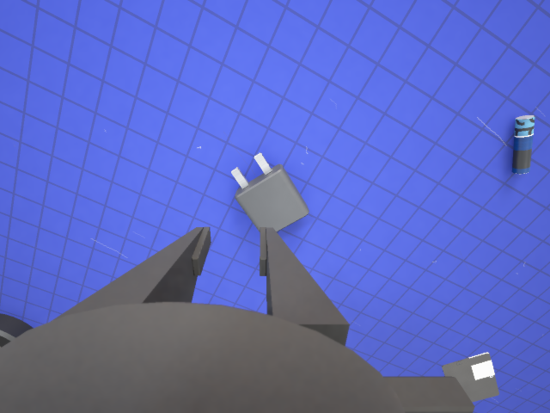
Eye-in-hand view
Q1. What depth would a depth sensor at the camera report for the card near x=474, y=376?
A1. 32.9 cm

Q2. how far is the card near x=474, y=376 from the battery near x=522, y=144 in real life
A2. 28.5 cm

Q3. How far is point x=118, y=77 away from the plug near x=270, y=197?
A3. 14.4 cm

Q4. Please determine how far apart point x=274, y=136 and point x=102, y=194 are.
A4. 15.8 cm

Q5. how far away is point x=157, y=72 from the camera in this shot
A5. 18.7 cm

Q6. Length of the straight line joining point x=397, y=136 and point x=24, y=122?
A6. 29.5 cm

